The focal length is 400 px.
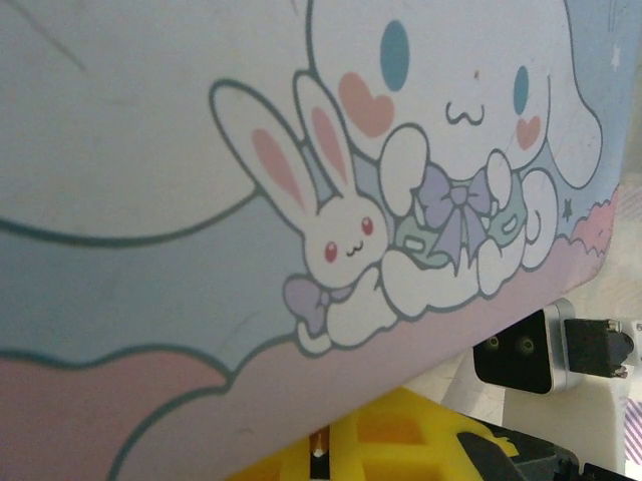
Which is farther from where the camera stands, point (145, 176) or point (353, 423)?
point (353, 423)

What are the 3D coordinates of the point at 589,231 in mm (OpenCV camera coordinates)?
(66, -2, 94)

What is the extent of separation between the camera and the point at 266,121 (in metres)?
0.047

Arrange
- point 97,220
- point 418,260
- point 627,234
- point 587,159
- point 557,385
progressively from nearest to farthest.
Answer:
point 97,220
point 418,260
point 587,159
point 557,385
point 627,234

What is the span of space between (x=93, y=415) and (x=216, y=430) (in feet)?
0.047

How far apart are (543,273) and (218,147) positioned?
75 millimetres

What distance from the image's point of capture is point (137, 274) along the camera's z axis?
4.1cm

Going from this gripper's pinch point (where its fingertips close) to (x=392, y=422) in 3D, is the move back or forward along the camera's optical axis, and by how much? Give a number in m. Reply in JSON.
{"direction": "back", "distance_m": 0.023}

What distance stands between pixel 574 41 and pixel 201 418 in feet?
0.320

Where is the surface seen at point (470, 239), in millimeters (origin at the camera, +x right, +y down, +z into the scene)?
(27, 0, 69)

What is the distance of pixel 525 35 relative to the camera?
0.234ft

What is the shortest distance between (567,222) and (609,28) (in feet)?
0.146

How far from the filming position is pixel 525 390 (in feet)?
0.583

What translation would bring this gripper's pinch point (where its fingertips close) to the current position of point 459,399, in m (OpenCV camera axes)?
(0.083, 0.056, 0.133)

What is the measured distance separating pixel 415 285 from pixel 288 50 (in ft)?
0.129

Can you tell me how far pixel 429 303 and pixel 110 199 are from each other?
0.164 feet

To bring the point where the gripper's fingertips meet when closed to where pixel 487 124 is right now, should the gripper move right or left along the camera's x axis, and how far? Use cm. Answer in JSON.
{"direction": "right", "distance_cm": 2.9}

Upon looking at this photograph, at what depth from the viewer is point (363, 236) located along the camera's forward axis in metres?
0.056

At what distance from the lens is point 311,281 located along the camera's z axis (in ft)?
0.171

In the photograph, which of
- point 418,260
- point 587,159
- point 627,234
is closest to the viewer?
point 418,260

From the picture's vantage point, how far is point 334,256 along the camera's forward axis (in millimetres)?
54

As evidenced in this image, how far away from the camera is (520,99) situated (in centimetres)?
7.3

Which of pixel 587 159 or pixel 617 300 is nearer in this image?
pixel 587 159

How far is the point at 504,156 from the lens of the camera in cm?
7.2

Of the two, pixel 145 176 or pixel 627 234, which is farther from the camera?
pixel 627 234

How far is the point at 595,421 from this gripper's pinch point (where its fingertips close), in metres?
0.142

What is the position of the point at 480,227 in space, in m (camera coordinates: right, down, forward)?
(0.030, -0.002, 0.070)
